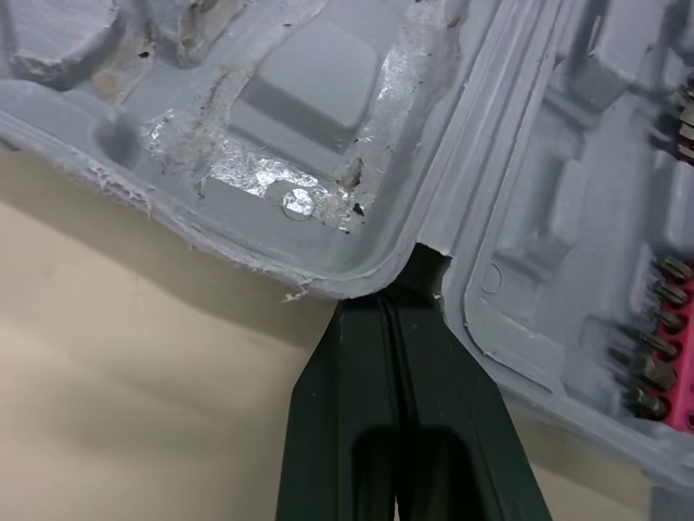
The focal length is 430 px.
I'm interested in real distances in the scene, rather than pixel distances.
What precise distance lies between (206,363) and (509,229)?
3.24 inches

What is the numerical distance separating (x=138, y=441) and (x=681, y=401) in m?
0.134

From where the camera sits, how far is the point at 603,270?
0.121 m

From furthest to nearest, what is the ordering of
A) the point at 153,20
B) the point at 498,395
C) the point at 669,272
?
the point at 669,272 > the point at 153,20 > the point at 498,395

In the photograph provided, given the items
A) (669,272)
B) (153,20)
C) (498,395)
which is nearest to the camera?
(498,395)

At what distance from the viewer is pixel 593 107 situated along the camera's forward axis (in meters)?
0.130

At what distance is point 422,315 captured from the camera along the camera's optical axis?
0.255 feet

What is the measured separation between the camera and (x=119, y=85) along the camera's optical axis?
0.304ft

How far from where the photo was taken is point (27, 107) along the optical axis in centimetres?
7.3

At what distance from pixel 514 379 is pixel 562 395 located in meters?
0.014

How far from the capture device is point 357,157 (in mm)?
104

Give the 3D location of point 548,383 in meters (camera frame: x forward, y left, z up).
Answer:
(0.090, -0.044, -0.026)

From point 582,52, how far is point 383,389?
119mm

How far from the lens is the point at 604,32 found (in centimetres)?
12.1

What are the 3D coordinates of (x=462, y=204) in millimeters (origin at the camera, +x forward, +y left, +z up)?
(91, -25, 12)

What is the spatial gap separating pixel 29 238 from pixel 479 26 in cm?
12.0

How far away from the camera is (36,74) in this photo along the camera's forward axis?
8.1 cm

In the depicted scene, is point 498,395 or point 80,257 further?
point 80,257

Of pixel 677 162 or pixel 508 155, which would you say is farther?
pixel 677 162

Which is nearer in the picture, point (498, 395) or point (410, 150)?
point (498, 395)

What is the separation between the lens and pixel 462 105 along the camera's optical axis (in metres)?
0.097

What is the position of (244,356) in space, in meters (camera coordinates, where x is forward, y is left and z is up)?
(0.105, 0.025, -0.023)

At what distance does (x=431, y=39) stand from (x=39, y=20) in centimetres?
9.1
